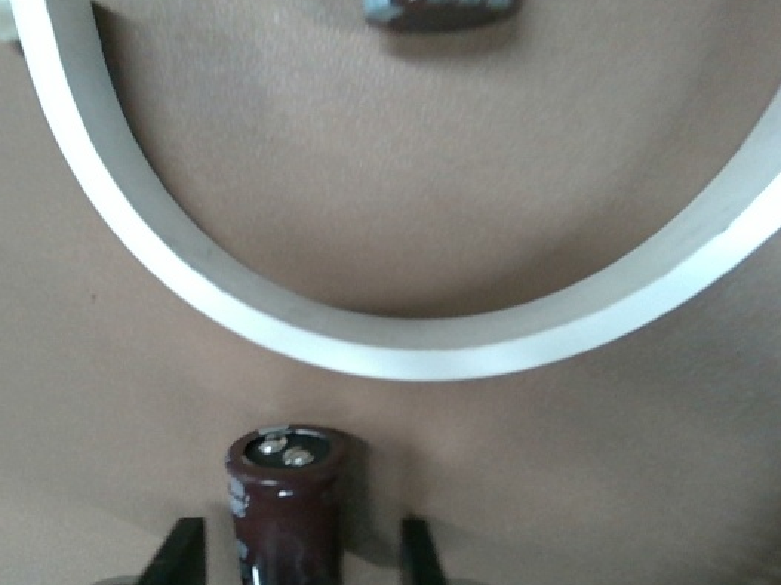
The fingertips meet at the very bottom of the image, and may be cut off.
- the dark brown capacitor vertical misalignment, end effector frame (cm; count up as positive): +1.6
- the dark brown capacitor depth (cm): 13.4
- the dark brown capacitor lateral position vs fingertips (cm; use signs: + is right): -0.1
